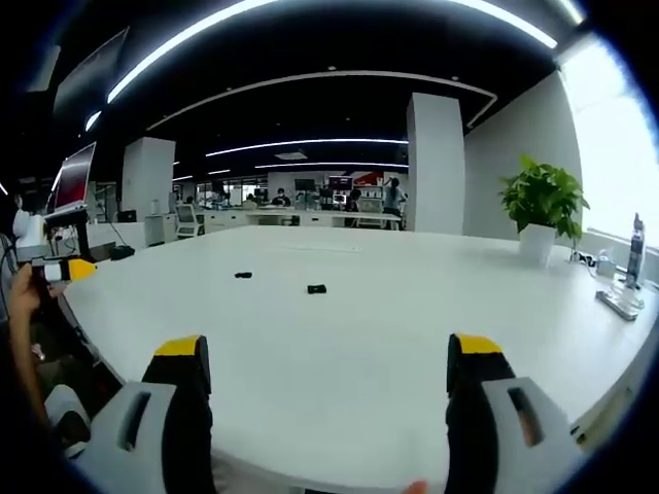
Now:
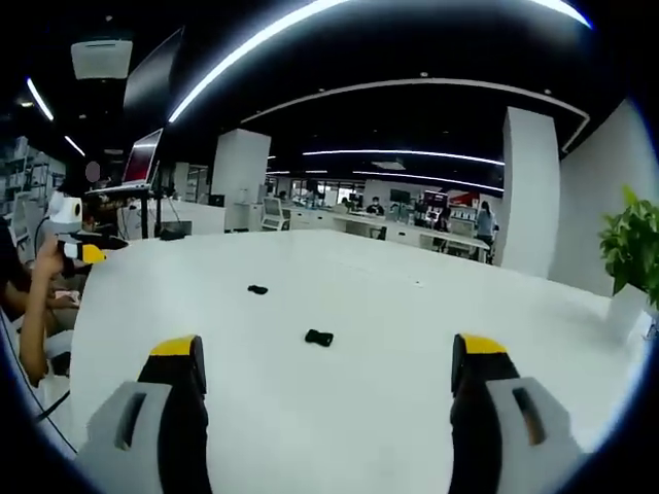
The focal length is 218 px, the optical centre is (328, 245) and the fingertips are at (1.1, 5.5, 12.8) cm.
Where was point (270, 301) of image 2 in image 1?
[256, 283]
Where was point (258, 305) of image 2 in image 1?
[247, 289]
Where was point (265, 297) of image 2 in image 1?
[251, 281]
